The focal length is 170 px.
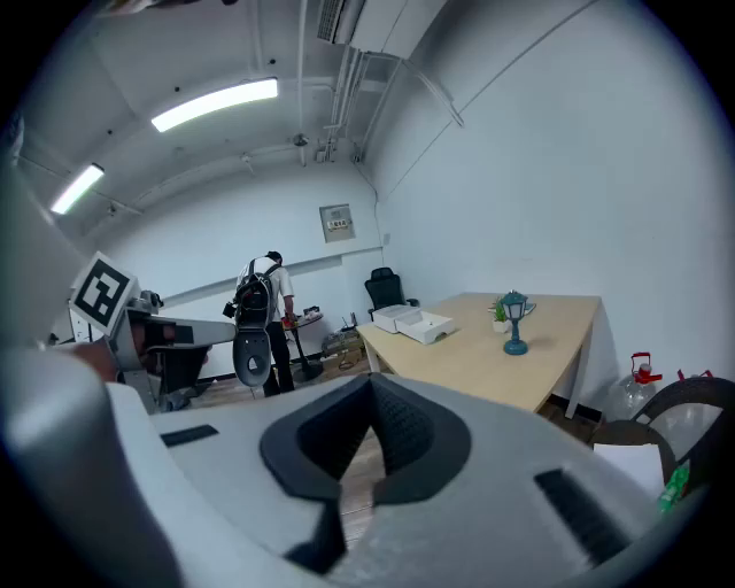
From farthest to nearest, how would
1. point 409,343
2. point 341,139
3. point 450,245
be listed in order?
1. point 341,139
2. point 450,245
3. point 409,343

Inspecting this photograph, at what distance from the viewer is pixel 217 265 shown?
6.630 feet

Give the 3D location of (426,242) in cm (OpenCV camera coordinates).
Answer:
(62.6, -47.9, 175.2)

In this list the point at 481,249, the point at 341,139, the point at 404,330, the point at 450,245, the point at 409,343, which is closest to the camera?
the point at 409,343

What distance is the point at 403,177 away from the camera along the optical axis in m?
1.794

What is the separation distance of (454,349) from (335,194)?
2.652 metres

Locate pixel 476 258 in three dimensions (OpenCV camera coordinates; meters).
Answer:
(0.842, -0.225, 1.207)

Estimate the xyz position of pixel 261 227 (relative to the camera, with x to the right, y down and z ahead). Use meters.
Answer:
(-1.534, -0.864, 2.188)

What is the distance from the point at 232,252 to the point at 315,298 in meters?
1.396

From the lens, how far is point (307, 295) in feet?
7.978

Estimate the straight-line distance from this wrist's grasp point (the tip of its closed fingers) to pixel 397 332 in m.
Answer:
0.781

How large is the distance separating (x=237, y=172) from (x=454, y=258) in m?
3.267

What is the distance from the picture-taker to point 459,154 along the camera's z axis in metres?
1.024

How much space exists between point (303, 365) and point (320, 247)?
164.1cm

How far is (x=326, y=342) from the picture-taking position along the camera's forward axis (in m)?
2.320

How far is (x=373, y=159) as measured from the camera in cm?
231.9

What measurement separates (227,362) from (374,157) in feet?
12.663

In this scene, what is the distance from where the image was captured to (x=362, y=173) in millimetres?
2554

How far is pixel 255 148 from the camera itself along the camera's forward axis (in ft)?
5.535

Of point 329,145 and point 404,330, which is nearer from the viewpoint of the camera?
point 404,330

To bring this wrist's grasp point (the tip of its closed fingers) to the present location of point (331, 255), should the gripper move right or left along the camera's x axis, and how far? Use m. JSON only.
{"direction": "left", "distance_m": 0.523}

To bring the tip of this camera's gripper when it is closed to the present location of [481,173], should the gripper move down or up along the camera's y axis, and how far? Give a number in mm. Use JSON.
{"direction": "up", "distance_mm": 833}

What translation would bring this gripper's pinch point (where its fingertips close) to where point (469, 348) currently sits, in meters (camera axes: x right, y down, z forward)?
(0.355, 0.156, 0.420)

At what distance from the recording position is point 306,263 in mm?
2417

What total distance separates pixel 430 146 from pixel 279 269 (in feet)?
5.765

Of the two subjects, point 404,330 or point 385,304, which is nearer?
point 404,330

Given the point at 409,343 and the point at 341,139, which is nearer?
the point at 409,343
